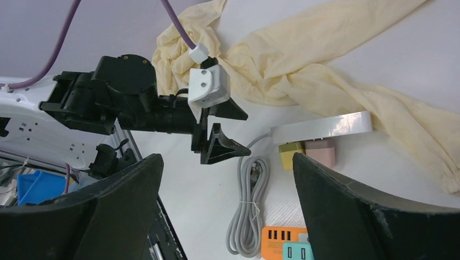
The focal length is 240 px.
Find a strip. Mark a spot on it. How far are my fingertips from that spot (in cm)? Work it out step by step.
Where the fingertips would meet: at (226, 157), depth ~ 15.0 cm
Strip: at (325, 126), depth ~ 36.4 cm
Forward = object depth - fingertip depth = 36.4 - 15.0 = 21.4 cm
Right of the fingertips ~ 15.3 cm
Down from the fingertips ~ -2.4 cm
Total distance = sqrt(forward**2 + right**2 + down**2) = sqrt(21.4**2 + 15.3**2 + (-2.4)**2) = 26.4 cm
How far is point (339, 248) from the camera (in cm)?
8.6
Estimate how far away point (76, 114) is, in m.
0.300
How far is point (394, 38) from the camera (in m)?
0.412
